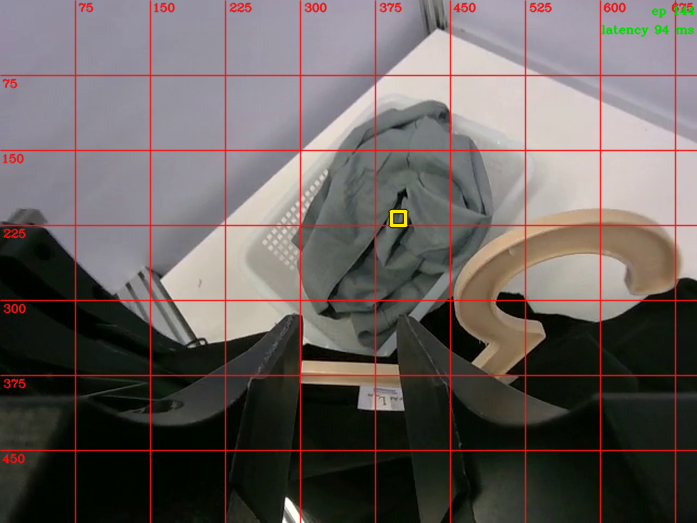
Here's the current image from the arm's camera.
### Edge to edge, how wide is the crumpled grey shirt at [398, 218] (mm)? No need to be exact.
193 mm

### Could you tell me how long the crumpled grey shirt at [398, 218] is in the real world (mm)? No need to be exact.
277 mm

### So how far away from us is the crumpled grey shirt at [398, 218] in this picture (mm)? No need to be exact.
497 mm

